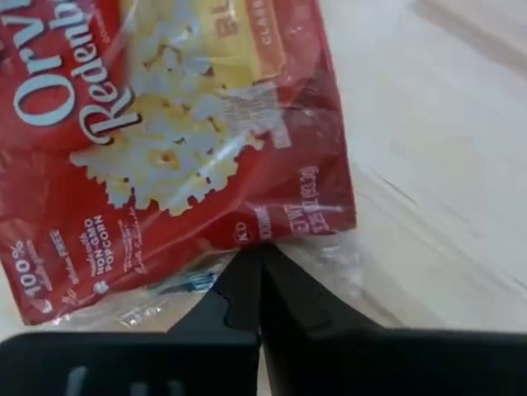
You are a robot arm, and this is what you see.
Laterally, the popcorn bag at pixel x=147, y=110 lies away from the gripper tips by 3.0 cm left.
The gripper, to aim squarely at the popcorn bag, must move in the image up.
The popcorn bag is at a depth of 9.3 cm.
